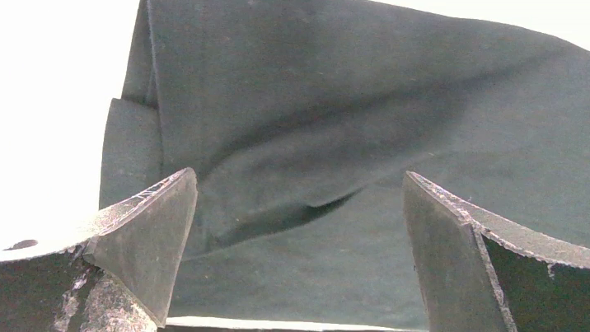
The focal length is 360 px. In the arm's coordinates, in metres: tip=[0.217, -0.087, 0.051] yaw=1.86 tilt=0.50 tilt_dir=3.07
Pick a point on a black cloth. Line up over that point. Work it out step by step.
Black cloth: pixel (305, 91)
Where the gripper would land: (281, 135)
Offset right in the image ≈ 0.012 m
Offset up in the image ≈ 0.023 m
Image right, in the arm's axes = (cos(yaw), sin(yaw)) = (cos(1.86), sin(1.86)) = (-0.285, 0.958)
Image up, in the arm's axes = (-sin(yaw), cos(yaw)) = (-0.958, -0.285)
Move = offset right × image right + offset up × image up = 0.012 × (-0.285, 0.958) + 0.023 × (-0.958, -0.285) = (-0.025, 0.005) m
Target = tip + move = (0.217, -0.087) + (-0.025, 0.005) = (0.192, -0.082) m
Distance to move = √((-0.025)² + 0.005²) = 0.025 m
Lined up before moving (within 0.02 m)? 0.025 ≥ 0.02, so no
